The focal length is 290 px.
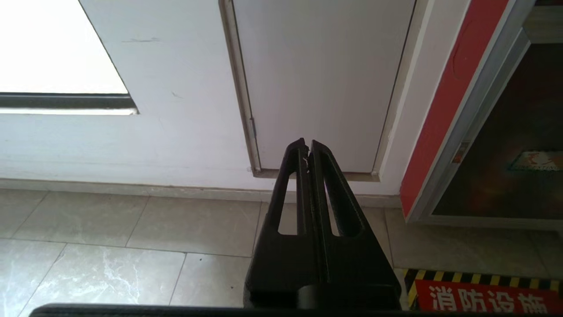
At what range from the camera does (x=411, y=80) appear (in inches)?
35.26

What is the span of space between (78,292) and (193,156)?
0.74 metres

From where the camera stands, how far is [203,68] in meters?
0.94

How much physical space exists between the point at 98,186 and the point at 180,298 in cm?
76.9

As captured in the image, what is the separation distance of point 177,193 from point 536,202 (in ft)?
4.84

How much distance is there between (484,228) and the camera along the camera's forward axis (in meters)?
1.23

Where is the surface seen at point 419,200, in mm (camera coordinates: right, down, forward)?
(500, 153, 1029)

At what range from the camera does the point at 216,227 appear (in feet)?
4.37

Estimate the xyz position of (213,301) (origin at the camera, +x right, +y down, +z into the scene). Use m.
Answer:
(-0.270, 0.561, 1.115)

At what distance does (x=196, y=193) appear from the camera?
1416 mm

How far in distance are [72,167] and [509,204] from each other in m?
1.89

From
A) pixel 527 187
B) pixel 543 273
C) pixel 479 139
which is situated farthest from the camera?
pixel 543 273

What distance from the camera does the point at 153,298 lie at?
3.734ft

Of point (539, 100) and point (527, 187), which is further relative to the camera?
point (527, 187)

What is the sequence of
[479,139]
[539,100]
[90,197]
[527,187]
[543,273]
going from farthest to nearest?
[90,197], [543,273], [527,187], [479,139], [539,100]

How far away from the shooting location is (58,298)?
46.13 inches

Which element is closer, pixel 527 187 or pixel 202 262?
pixel 527 187

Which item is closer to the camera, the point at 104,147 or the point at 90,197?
the point at 104,147

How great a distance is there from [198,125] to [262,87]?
12.18 inches

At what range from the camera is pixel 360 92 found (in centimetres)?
98.3

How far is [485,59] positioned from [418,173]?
1.563ft

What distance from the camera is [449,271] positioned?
1.13 meters

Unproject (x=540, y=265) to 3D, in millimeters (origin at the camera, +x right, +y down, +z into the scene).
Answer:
(1027, 425, 1122)
